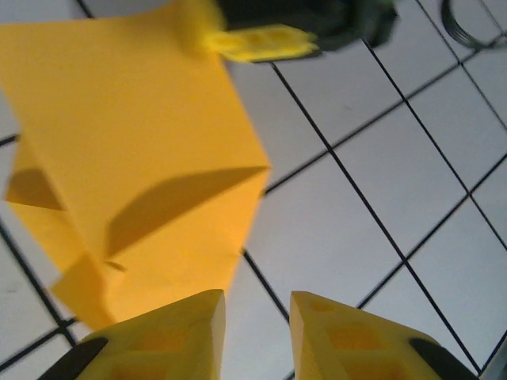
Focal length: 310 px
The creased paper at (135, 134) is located 0.10 m from the end effector's fingertips.
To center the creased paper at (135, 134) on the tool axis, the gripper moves 0.06 m left and 0.03 m up.
